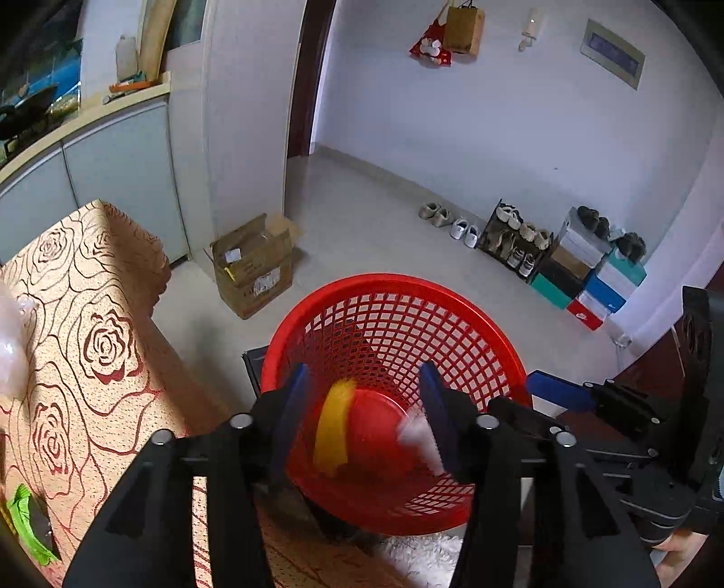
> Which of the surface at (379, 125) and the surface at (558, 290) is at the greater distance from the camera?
The surface at (379, 125) is farther.
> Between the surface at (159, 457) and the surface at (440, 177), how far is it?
It comes to 1.93 m.
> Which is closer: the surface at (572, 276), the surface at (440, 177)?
The surface at (572, 276) is closer.
